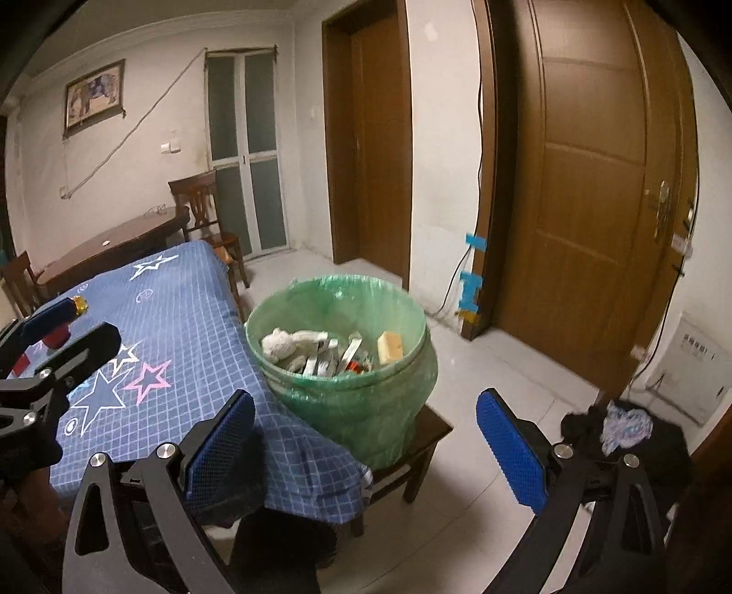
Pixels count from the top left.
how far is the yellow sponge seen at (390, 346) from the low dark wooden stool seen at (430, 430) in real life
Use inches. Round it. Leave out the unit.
9

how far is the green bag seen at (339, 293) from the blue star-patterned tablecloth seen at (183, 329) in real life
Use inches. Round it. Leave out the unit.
10

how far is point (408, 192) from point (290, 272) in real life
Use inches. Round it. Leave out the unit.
51

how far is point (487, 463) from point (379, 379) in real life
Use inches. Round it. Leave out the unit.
33

